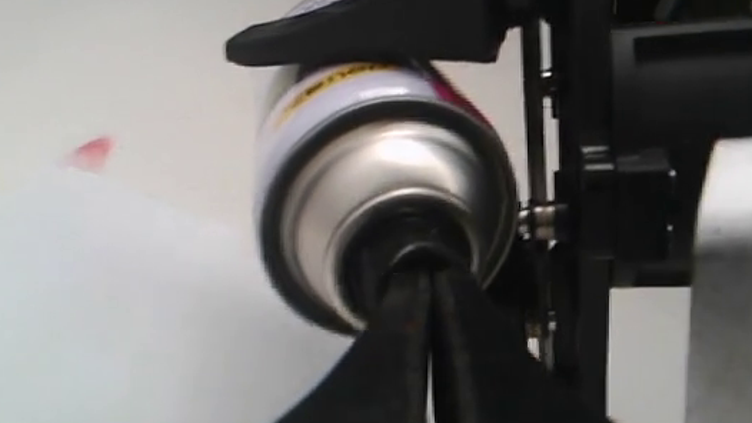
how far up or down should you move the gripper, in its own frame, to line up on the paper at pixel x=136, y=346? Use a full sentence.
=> In the gripper frame, the vertical correction needed to align with the paper at pixel x=136, y=346 is 9.3cm down.
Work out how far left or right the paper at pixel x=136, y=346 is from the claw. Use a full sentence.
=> The lateral shift required before the jaws line up with the paper at pixel x=136, y=346 is 11.5cm to the left.
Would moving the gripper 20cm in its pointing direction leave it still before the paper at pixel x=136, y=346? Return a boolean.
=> false
